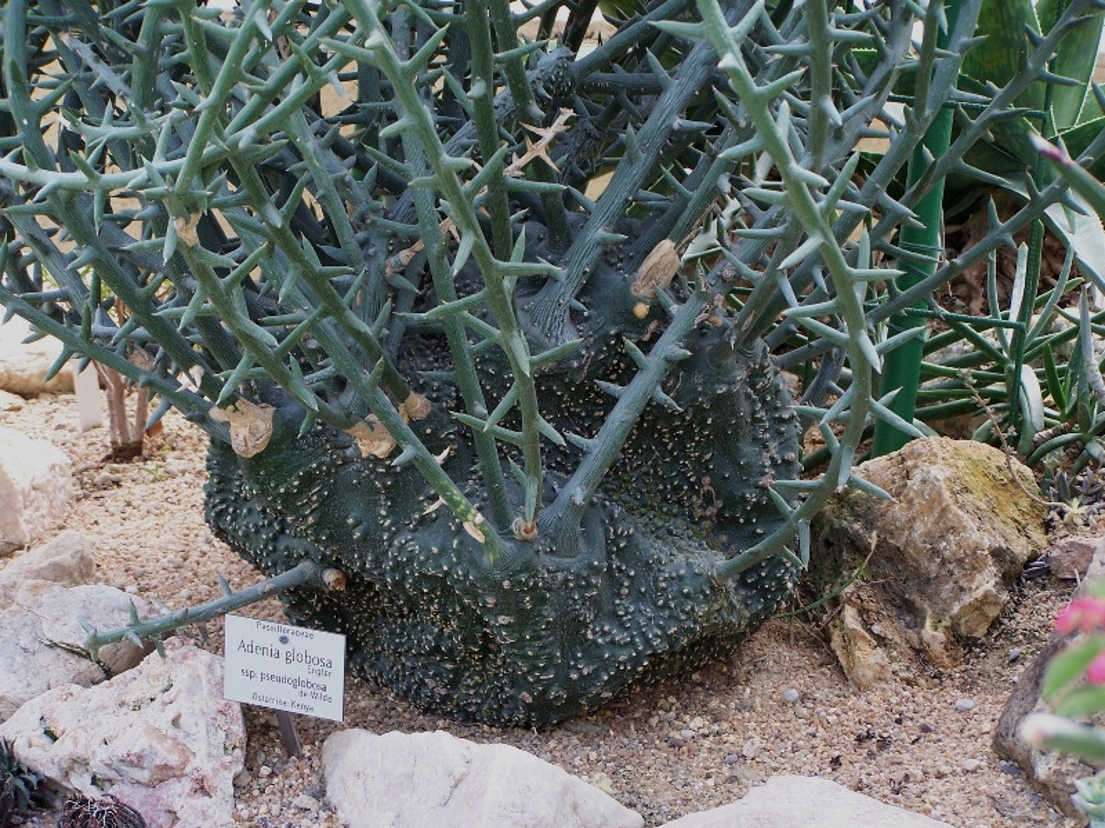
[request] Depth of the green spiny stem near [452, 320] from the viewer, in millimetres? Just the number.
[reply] 1289
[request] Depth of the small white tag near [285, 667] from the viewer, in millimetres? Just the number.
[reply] 1421
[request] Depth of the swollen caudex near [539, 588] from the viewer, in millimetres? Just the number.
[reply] 1376
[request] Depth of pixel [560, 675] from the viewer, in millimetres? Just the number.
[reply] 1421
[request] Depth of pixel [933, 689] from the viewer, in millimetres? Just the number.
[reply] 1537
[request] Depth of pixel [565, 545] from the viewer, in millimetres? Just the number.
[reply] 1389
